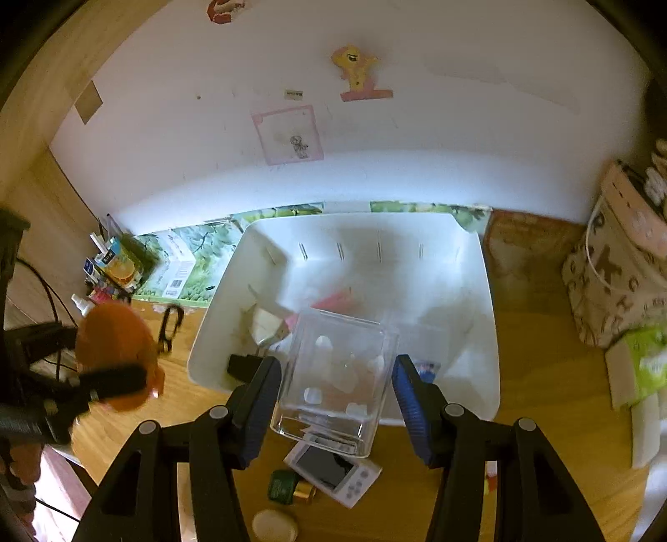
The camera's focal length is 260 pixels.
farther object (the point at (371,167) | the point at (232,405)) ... point at (371,167)
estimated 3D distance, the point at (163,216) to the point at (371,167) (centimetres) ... 37
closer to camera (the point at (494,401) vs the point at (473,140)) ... point at (494,401)
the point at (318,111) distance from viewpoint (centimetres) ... 21
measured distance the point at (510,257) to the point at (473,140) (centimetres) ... 20
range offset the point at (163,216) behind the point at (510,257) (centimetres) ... 6
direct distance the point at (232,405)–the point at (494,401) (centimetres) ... 19
